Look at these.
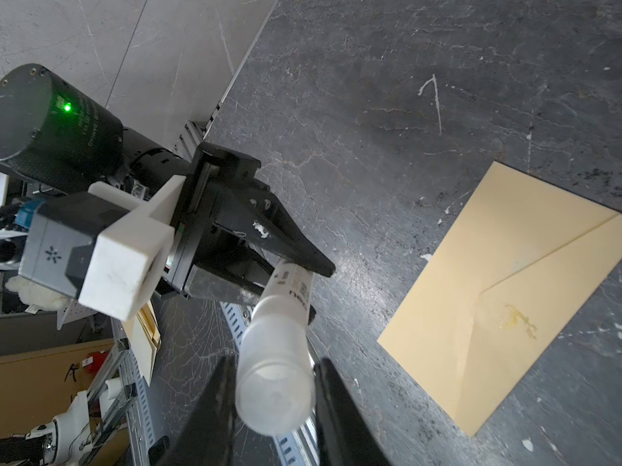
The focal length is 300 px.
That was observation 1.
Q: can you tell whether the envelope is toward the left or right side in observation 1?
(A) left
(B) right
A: (B)
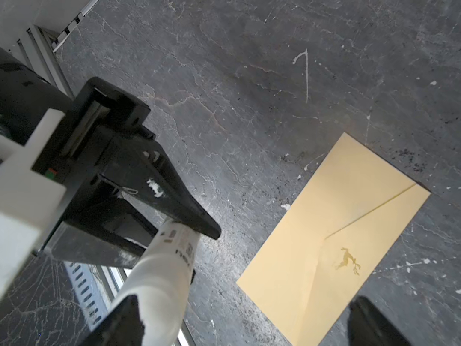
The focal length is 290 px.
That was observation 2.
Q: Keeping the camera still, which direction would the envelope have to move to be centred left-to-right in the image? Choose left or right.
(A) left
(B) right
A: (A)
